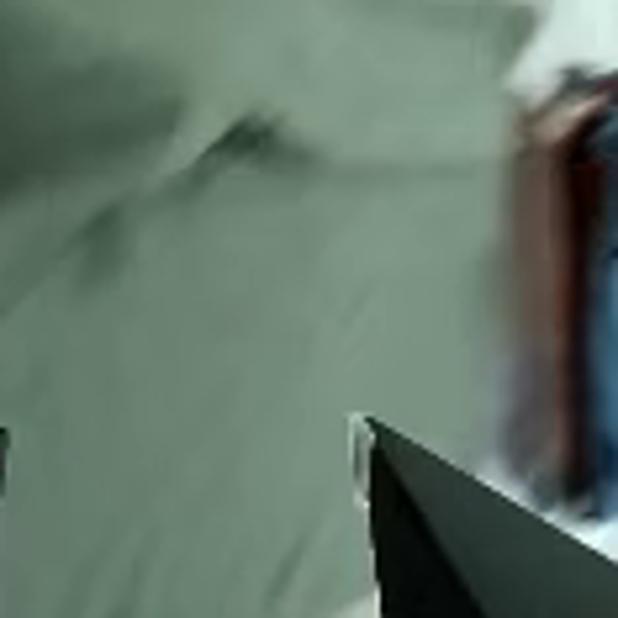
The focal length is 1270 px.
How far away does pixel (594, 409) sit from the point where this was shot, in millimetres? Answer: around 1018mm
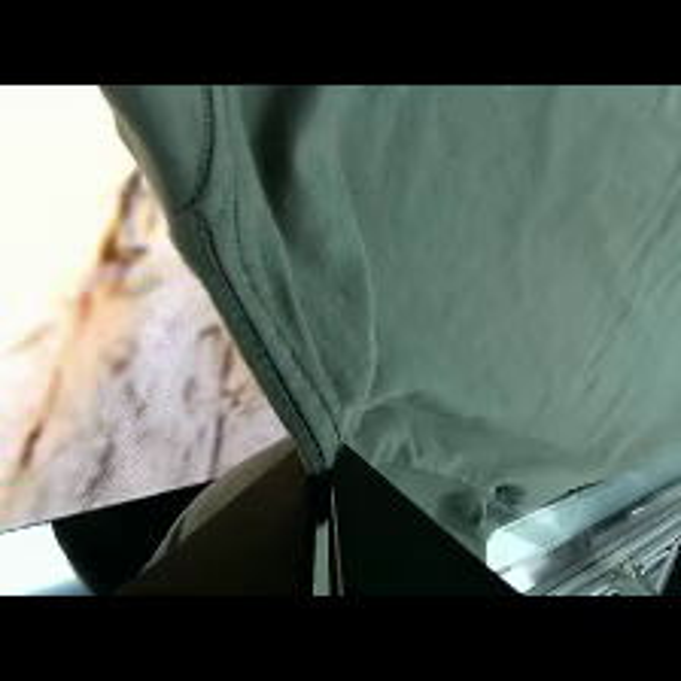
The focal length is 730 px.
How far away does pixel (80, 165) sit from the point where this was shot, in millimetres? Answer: around 214mm
